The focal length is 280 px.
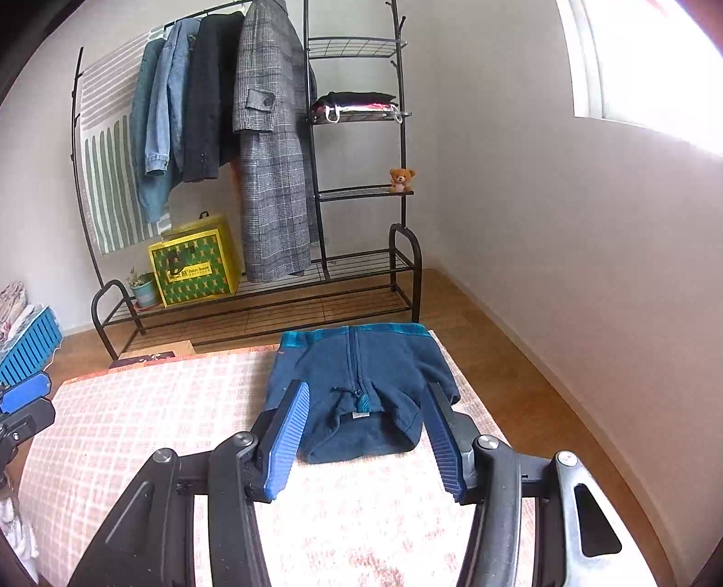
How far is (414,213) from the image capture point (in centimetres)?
156.0

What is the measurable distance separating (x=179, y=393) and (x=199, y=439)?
142 millimetres

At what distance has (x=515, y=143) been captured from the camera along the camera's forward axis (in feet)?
2.709

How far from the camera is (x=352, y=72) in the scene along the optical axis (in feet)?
3.570

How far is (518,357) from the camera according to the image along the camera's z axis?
975mm

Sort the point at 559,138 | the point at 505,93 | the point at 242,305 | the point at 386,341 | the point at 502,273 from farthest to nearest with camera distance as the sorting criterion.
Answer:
the point at 242,305 → the point at 502,273 → the point at 505,93 → the point at 559,138 → the point at 386,341

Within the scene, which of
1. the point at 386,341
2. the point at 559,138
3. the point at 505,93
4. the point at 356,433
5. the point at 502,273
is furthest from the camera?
the point at 502,273

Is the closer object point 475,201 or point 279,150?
point 279,150

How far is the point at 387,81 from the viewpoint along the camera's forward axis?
1.136 metres

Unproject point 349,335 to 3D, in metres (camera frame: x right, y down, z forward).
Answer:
(-0.022, 0.078, 0.518)

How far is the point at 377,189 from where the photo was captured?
1.057 metres

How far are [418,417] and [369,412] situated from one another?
75mm

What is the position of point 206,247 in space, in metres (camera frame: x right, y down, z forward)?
(-0.566, -0.175, 0.914)

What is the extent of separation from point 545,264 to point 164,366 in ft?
3.895

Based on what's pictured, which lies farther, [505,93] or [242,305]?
[242,305]

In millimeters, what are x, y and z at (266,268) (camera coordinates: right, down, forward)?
(-317, -85, 901)

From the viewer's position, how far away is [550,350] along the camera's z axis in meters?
0.831

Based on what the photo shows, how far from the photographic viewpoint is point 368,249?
5.028ft

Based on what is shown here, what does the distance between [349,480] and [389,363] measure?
20.5 cm

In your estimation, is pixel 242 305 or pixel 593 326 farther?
pixel 242 305

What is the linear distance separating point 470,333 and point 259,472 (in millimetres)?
1197

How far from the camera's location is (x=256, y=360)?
22.27 inches

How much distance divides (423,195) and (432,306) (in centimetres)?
64.6
